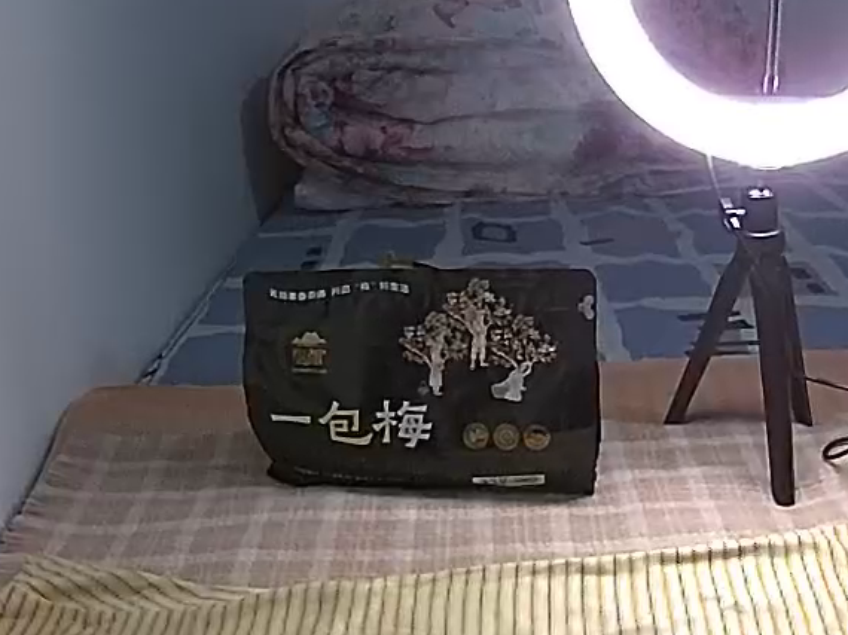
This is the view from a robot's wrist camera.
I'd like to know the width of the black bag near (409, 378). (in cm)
~14.4 cm
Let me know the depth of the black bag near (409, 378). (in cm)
~58.5 cm
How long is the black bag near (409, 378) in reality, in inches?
~9.3 in
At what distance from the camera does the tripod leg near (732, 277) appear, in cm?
~60.5 cm
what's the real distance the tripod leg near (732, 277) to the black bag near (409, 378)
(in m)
~0.225 m
